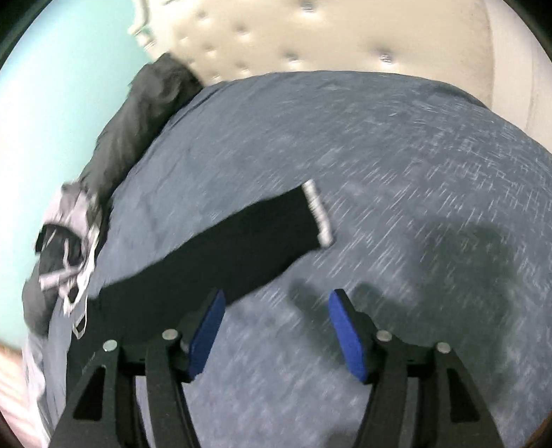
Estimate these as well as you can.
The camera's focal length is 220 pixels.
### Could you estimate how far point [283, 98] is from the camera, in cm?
35.0

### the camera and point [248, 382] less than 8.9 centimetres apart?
No.

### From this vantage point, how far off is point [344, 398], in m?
0.114

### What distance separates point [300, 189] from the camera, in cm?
22.5

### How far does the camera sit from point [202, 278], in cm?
23.9

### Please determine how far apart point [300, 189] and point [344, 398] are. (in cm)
19.9

